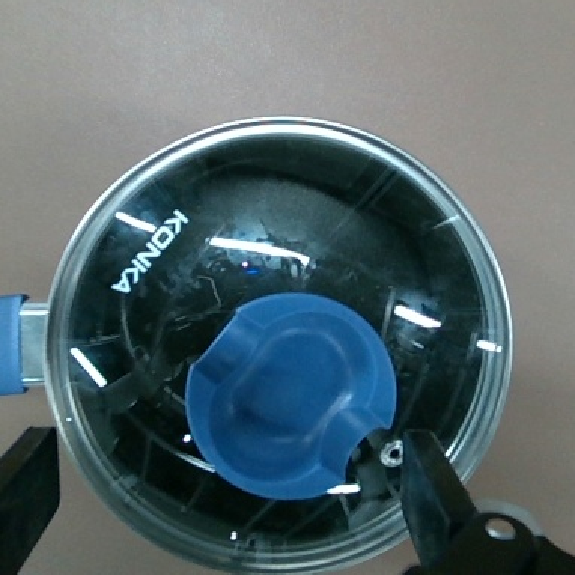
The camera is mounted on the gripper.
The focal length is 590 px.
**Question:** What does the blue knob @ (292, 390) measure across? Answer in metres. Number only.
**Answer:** 0.052

